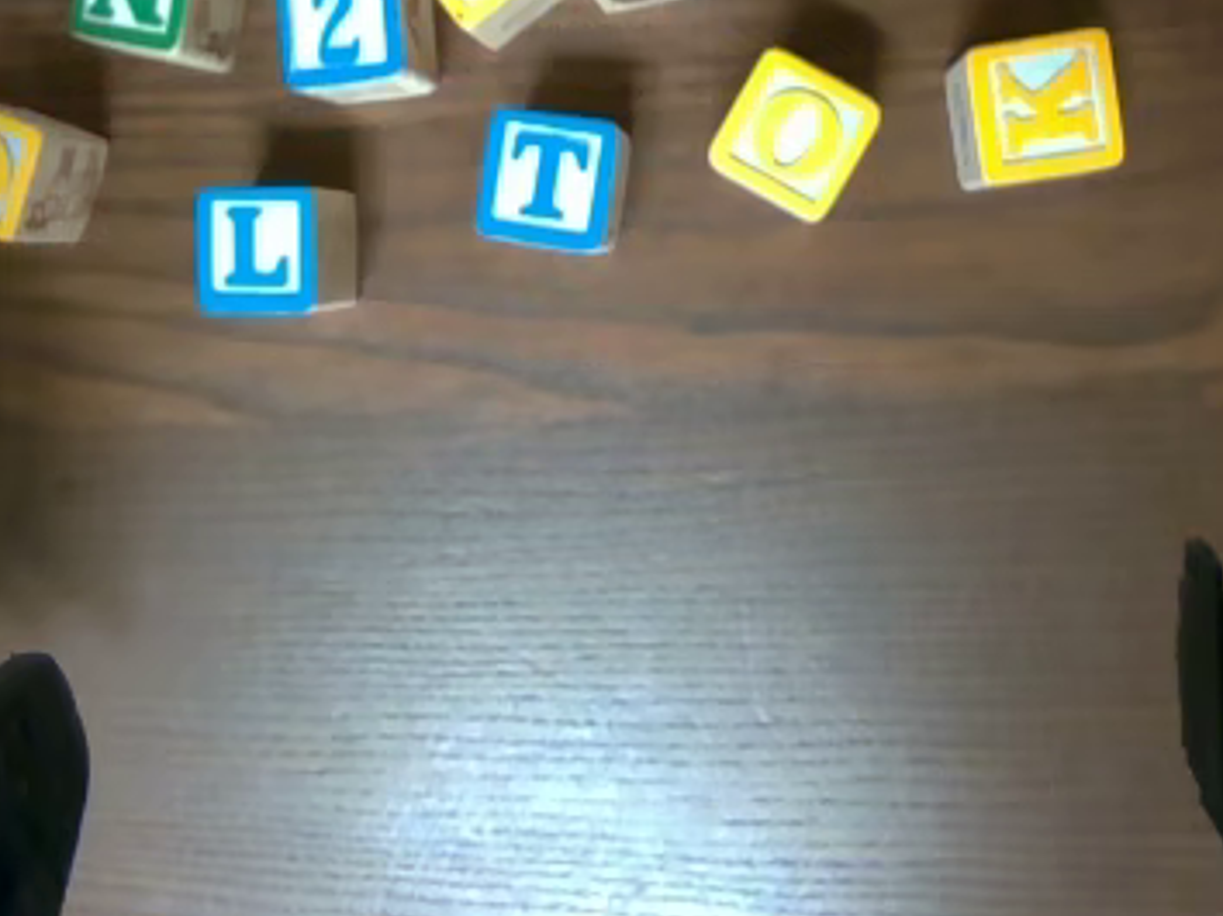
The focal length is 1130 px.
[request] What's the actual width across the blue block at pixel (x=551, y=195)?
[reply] 3.2 centimetres.
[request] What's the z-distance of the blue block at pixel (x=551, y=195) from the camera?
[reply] 26.0 centimetres.
